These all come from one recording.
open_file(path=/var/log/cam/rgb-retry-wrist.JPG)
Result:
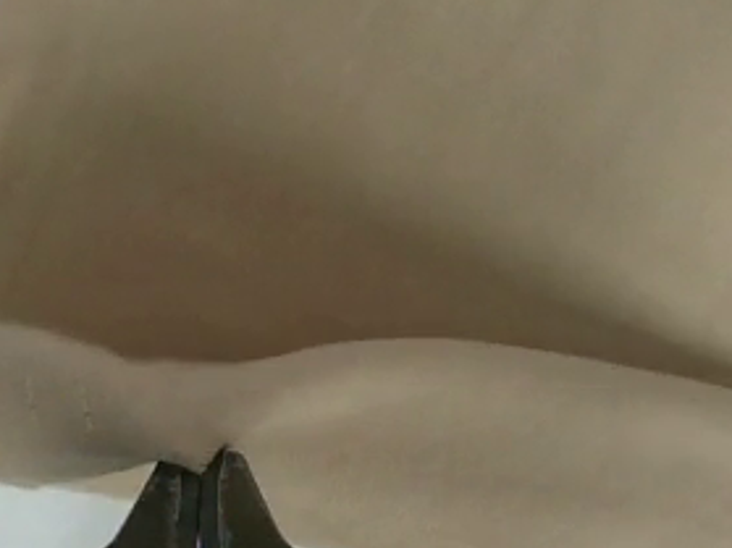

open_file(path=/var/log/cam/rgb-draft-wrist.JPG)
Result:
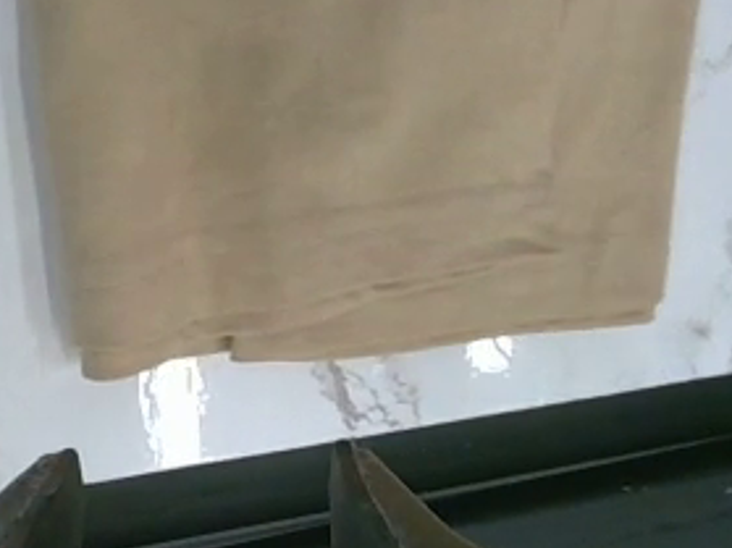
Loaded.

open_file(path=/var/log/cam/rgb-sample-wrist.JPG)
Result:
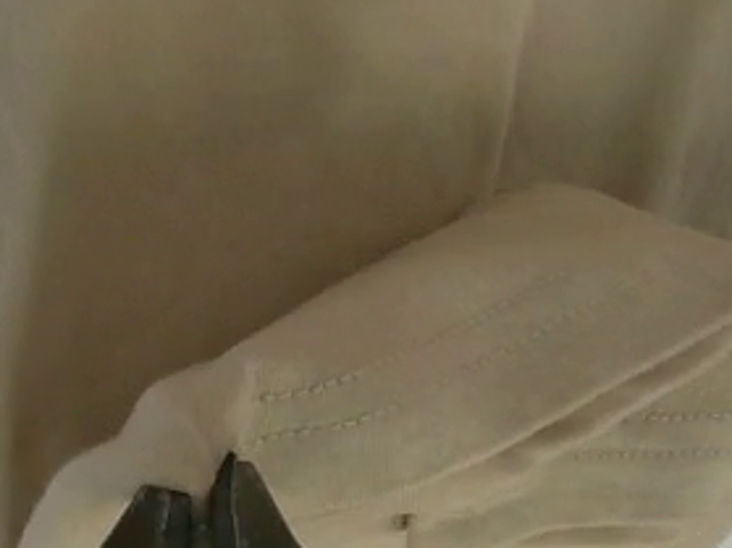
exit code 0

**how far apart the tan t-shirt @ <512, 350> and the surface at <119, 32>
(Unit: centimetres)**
8.9

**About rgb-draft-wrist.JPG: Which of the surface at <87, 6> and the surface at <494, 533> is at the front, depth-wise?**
surface at <87, 6>

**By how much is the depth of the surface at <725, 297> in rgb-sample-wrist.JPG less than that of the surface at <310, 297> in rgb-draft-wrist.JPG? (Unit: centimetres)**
9.0

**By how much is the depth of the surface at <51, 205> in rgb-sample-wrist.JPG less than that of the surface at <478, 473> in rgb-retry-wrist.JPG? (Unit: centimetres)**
5.6

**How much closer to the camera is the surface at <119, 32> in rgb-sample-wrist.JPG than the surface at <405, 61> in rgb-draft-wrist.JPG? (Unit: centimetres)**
9.2

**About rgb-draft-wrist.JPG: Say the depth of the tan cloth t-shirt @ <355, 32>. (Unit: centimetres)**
26.7

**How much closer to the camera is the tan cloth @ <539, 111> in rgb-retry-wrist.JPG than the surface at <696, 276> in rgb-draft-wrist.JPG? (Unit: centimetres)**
12.1

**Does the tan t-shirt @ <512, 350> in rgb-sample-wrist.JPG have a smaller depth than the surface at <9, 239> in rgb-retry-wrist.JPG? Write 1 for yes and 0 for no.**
1

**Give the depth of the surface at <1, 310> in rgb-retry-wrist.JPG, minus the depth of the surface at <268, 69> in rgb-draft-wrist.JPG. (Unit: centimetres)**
-4.9

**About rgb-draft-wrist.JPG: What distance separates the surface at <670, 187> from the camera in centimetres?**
32.5

